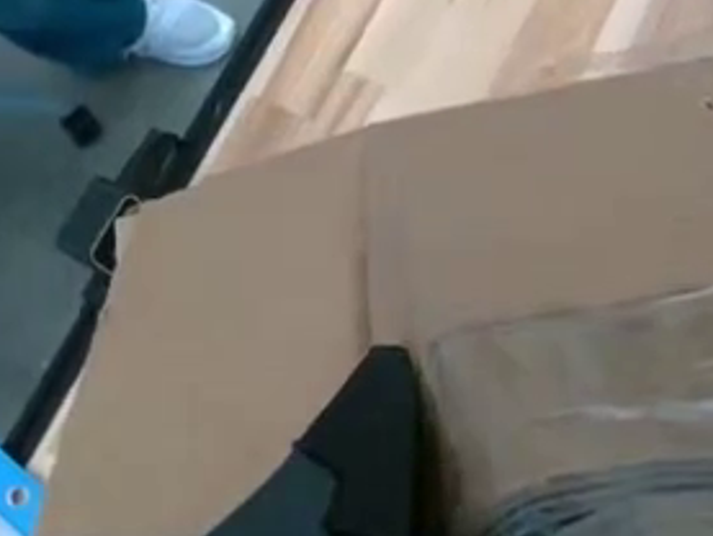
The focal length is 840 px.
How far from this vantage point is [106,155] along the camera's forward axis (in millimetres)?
1334

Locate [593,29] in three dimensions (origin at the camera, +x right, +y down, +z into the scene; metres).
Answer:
(0.136, -0.138, 0.480)

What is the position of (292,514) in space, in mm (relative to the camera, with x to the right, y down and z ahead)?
(-5, 18, 63)

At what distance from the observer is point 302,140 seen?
0.493m

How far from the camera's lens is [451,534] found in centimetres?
8.5

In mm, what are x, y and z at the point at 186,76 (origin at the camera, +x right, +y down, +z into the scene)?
(-282, -318, 1361)

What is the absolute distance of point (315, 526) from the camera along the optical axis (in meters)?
0.061

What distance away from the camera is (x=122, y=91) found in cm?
136.8

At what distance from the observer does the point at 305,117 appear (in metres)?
0.497

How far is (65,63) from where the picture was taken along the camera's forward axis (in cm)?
127.7

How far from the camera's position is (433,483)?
8.9 centimetres

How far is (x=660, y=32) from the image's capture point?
471 mm
